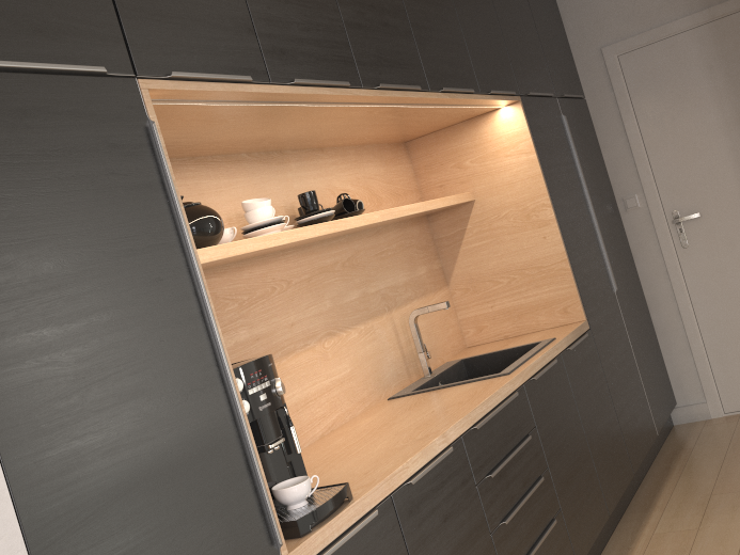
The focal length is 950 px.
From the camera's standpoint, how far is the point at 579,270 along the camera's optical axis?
14.3ft

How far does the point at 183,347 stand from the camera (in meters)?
1.87

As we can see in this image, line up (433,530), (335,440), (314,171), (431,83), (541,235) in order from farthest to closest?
(541,235) → (314,171) → (431,83) → (335,440) → (433,530)

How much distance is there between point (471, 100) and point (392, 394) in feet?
3.96

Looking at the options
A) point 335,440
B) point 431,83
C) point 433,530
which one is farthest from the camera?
point 431,83

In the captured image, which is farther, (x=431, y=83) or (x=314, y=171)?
(x=314, y=171)

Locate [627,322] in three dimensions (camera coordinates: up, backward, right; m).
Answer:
(-0.23, -4.88, 1.31)

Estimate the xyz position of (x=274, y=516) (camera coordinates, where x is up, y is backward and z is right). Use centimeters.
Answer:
(-50, -199, -20)

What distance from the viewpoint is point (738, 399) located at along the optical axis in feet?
17.1

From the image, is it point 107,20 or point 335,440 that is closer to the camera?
point 107,20

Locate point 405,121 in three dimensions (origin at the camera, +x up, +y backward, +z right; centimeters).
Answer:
(62, -375, 14)

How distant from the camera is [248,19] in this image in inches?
94.3

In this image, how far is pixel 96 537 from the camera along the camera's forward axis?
5.12ft

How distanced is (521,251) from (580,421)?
88 cm

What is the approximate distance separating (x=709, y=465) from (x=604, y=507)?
929 millimetres

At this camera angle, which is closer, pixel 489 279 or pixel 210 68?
pixel 210 68

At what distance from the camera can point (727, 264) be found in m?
5.14

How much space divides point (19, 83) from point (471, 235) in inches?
118

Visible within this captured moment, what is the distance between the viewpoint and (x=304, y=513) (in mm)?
2138

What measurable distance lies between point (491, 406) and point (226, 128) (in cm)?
124

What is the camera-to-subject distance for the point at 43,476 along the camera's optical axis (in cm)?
150

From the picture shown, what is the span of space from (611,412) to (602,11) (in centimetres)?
229

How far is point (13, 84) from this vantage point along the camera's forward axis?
1.65 meters
